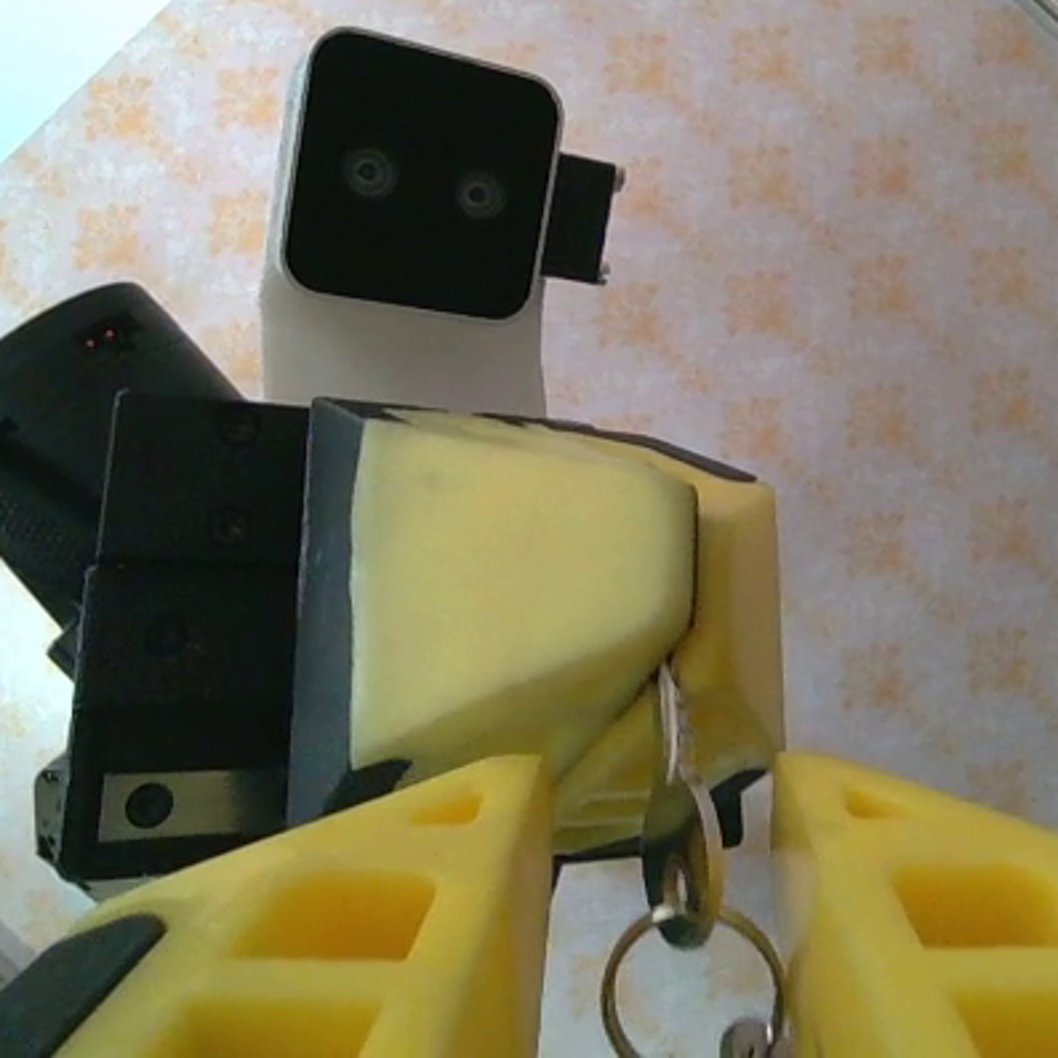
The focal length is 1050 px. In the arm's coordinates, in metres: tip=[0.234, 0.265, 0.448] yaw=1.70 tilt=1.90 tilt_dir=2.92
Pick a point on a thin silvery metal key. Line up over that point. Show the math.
Thin silvery metal key: at (680, 824)
Spot straight below the gripper: (662, 801)
Error right in the picture ~ -0.002 m
Error up in the picture ~ 0.002 m
Picture right, in the arm's axes = (cos(yaw), sin(yaw)) = (cos(1.70), sin(1.70)) = (-0.129, 0.992)
Picture up, in the arm's axes = (-sin(yaw), cos(yaw)) = (-0.992, -0.129)
Move = error right * picture right + error up * picture up = -0.002 * (-0.129, 0.992) + 0.002 * (-0.992, -0.129) = (-0.002, -0.002) m
Goal = tip + move = (0.234, 0.265) + (-0.002, -0.002) = (0.232, 0.263) m
Distance to move = sqrt((-0.002)**2 + (-0.002)**2) = 0.003 m
Lined up to begin with (within 0.02 m)? 0.003 < 0.02, so yes
